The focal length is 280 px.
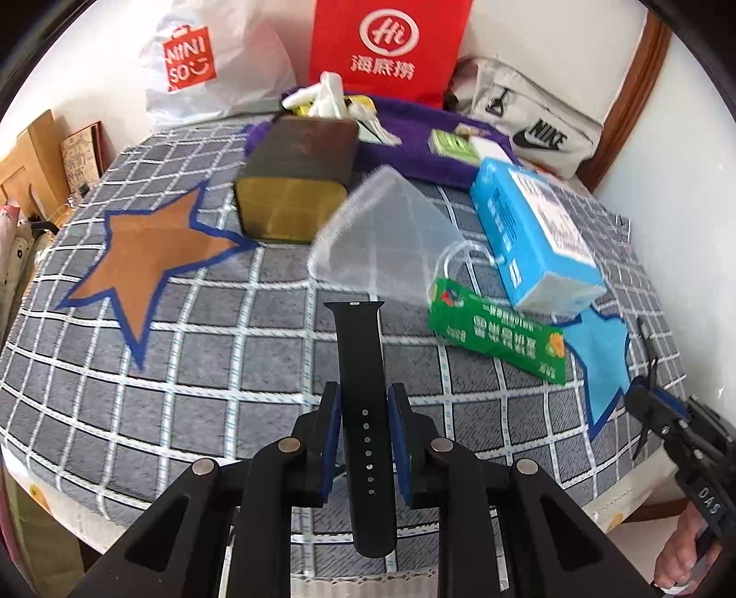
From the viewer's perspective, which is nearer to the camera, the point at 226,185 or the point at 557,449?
the point at 557,449

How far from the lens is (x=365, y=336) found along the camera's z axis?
0.136m

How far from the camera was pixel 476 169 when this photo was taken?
25.9cm

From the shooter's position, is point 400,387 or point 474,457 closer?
point 474,457

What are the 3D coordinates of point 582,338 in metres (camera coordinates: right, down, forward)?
(0.206, 0.018, 0.208)

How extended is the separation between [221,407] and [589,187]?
90.7cm

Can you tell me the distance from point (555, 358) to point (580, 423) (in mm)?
62

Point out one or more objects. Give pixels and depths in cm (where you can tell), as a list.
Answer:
- green packet (497, 336): 18.9 cm
- Miniso bag (198, 65)
- checked bedspread (184, 350): 15.0 cm
- dark tin (299, 184): 16.1 cm
- blue tissue pack (534, 239): 18.0 cm
- mesh pouch (387, 239)

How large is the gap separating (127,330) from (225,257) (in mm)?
93

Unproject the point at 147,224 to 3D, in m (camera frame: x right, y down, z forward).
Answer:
(-0.199, -0.087, 0.194)

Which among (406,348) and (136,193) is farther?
(136,193)

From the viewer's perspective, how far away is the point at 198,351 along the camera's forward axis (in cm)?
15.2

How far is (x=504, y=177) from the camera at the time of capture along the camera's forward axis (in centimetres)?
21.9

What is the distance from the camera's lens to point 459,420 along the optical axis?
0.161 meters

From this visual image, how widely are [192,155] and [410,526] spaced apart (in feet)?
1.366

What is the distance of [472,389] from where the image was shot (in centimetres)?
17.1

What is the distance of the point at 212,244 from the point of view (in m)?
0.195

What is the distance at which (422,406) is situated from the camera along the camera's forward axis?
16.2 cm
